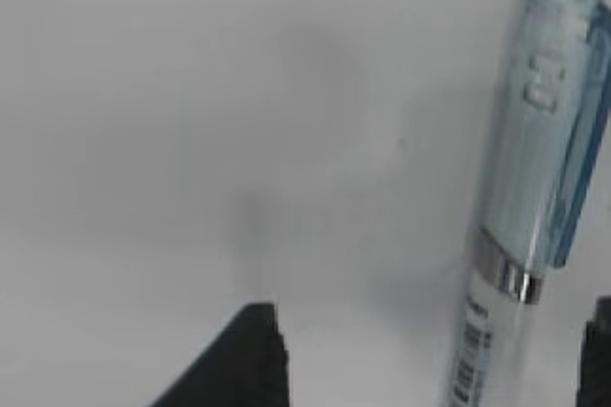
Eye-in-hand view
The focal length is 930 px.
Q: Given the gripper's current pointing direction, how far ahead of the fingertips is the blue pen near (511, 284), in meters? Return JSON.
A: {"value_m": 0.023}
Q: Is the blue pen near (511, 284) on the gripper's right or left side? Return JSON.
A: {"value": "right"}
